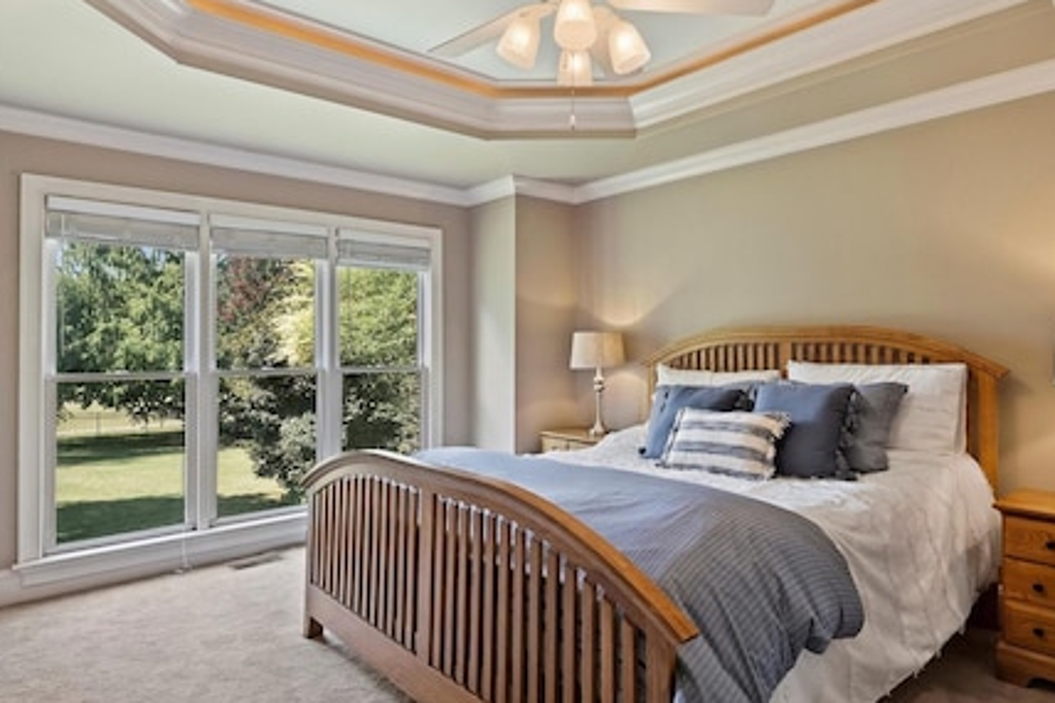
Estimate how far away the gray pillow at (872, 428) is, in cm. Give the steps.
Edges: (882, 382), (859, 474)
Physical size ≈ 40.9 cm
Apparent size = sqrt((882 - 859)^2 + (474 - 382)^2) = 95 px
Focal length ≈ 690 px
Distance = focal length * physical size / apparent size = 690 * 40.9 / 95 = 297.1 cm
